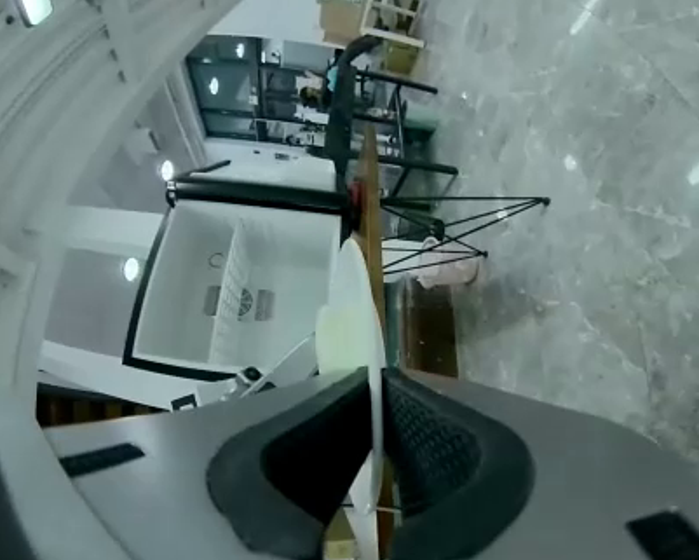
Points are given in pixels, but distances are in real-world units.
range the spot at pixel column 480, row 328 to the spot at pixel column 157, row 377: 171 cm.
the spot at pixel column 316, row 213 camera distance: 79 cm.
the spot at pixel column 157, row 377 vs the spot at pixel column 192, row 185 closest: The spot at pixel column 157, row 377.
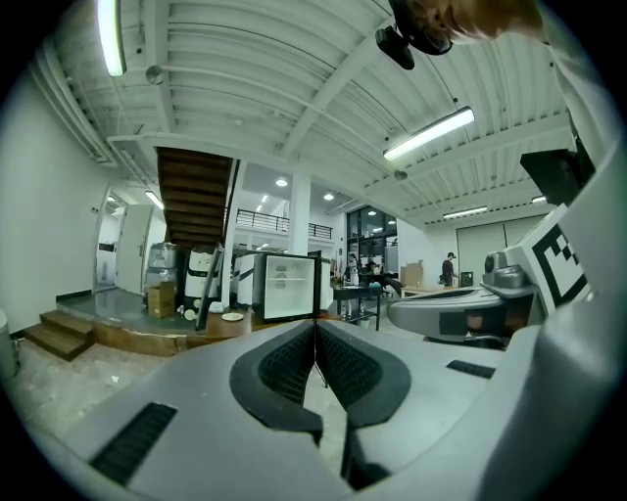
range the plate @ column 232, row 316 to the spot at pixel column 187, row 293: 232 cm.
the spot at pixel column 223, row 275 camera distance: 220 cm.
the spot at pixel column 227, row 138 vs the plate @ column 232, row 316 closest: The plate @ column 232, row 316.
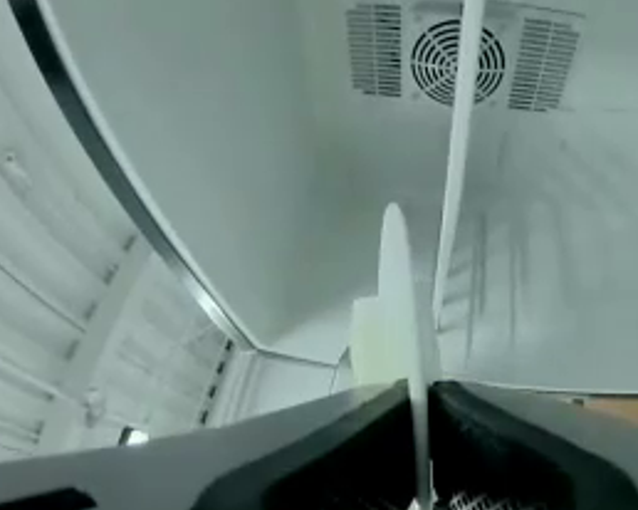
range the spot at pixel column 95, row 224 to the spot at pixel column 159, row 142: 291 cm.
the spot at pixel column 90, row 256 camera distance: 280 cm.
the spot at pixel column 102, row 330 vs the spot at pixel column 119, row 352 closest: The spot at pixel column 102, row 330.
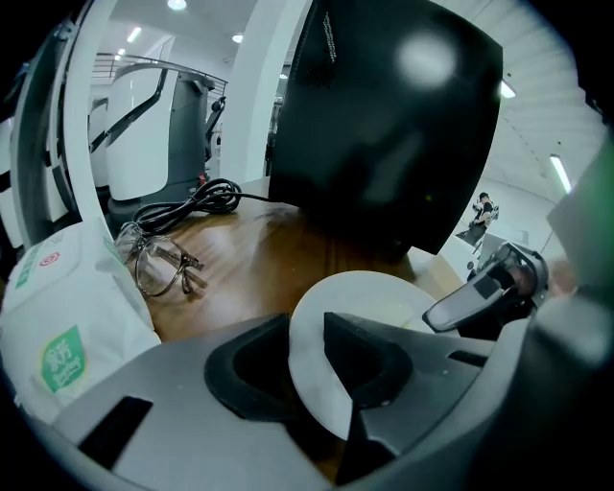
range the spot at pixel column 294, row 131 to the spot at pixel column 287, row 305: 32 cm.
the spot at pixel column 287, row 305 camera distance: 19 cm.
the spot at pixel column 346, row 142 vs the spot at pixel column 275, row 304 closest: The spot at pixel column 275, row 304.
